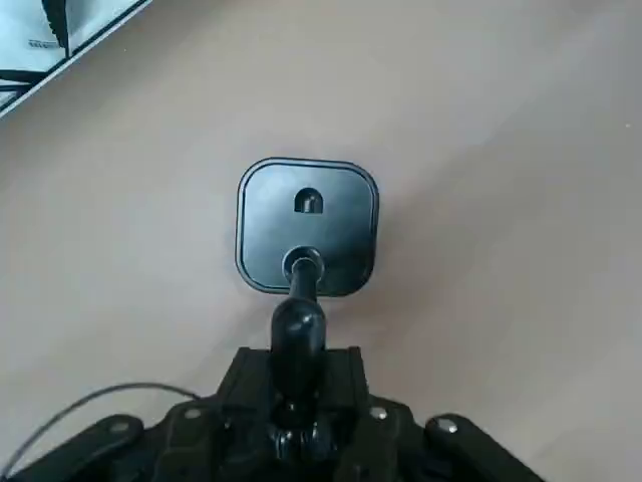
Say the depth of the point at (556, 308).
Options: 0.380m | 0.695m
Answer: 0.380m
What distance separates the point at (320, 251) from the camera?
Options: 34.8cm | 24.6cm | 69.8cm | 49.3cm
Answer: 34.8cm
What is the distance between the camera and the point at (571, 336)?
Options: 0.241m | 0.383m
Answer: 0.383m
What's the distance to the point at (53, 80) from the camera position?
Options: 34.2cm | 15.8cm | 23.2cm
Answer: 34.2cm
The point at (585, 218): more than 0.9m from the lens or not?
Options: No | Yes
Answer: No
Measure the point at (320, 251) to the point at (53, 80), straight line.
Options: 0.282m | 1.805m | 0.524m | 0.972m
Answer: 0.282m
